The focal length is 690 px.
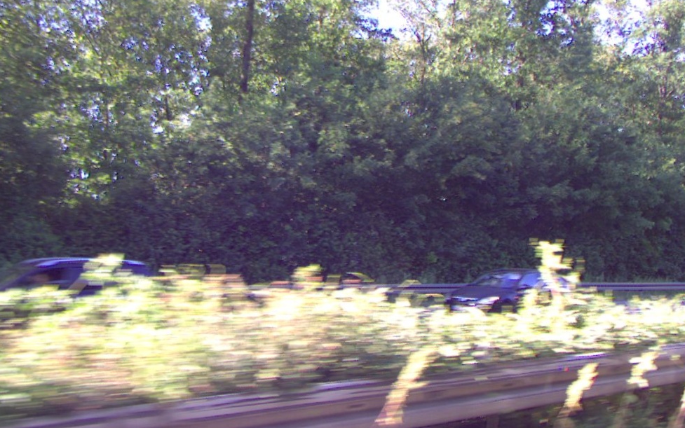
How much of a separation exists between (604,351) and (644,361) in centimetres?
27

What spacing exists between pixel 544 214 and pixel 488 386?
2933 cm

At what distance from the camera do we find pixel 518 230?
108 feet

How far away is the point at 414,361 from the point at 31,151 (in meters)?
18.2

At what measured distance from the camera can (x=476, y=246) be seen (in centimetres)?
3101

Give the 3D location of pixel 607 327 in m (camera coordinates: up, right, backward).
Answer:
(-0.83, 1.97, -5.53)

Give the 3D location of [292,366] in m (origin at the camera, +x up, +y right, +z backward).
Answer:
(-0.75, -0.26, -3.52)

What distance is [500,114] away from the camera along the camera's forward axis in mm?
30794

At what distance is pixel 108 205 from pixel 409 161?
11.4 metres

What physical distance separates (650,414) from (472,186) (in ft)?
79.7

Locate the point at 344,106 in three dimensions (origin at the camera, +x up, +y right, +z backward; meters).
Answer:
(4.28, 0.00, -29.42)

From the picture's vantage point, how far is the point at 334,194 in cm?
2518

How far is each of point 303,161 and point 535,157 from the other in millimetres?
12417

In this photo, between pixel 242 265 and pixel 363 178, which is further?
pixel 363 178

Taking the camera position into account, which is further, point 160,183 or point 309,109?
point 309,109

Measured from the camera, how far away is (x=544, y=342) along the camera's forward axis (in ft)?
16.4

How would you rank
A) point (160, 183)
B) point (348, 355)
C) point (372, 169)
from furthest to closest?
point (372, 169) → point (160, 183) → point (348, 355)

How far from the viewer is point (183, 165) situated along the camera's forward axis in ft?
75.6

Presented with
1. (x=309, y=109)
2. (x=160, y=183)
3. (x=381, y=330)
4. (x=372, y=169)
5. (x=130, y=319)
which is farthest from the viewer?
(x=309, y=109)

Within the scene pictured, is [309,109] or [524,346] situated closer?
[524,346]

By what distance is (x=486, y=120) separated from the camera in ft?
111

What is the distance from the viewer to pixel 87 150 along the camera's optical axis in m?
25.5

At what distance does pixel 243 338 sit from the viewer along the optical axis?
356 cm
